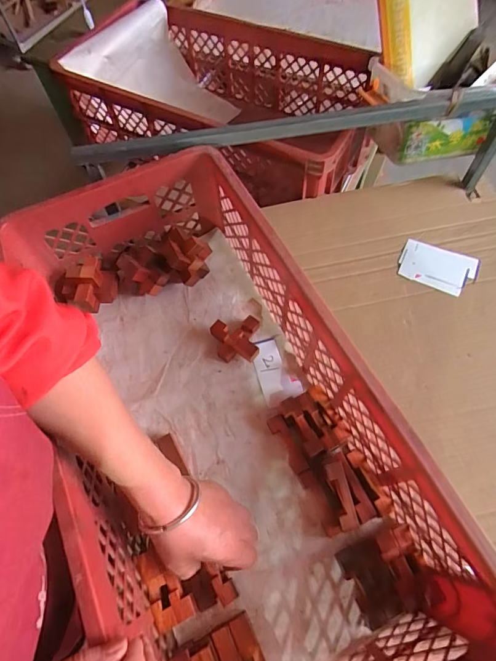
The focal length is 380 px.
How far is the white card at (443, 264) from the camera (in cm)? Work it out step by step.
Opposite edges: (398, 257), (475, 280)
True span ≈ 13.7 cm
Span in the image = √((475 - 398)² + (280 - 257)²) = 80 px
Distance from the camera = focal length · true span / span in the image = 380 · 13.7 / 80 = 65.1 cm
